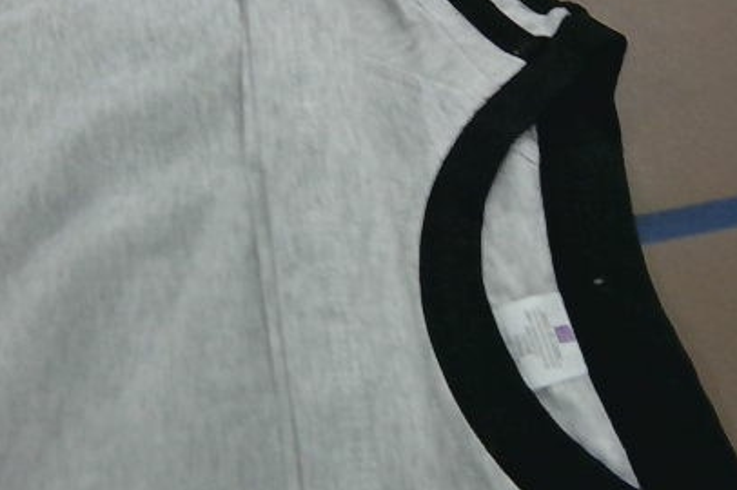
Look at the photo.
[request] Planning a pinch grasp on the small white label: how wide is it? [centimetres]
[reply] Roughly 1.9 cm.
